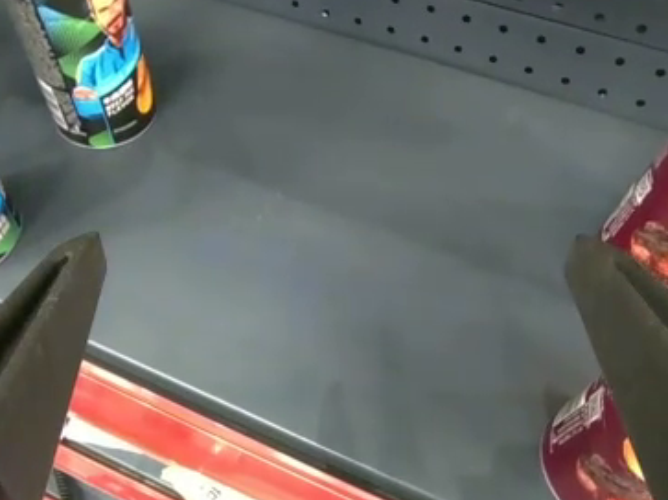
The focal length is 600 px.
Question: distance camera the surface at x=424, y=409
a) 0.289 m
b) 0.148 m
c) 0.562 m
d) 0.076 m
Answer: a

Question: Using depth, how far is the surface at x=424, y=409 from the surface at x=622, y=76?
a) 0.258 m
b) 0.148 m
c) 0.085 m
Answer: a

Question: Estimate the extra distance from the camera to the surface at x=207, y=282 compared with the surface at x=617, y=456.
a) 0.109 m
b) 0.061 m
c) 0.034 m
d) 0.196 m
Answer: a

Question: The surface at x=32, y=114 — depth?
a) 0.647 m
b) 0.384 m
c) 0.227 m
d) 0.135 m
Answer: b

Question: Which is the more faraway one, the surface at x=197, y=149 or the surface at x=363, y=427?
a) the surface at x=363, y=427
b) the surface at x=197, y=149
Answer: b

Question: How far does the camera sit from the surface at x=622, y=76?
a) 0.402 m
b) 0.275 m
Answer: a

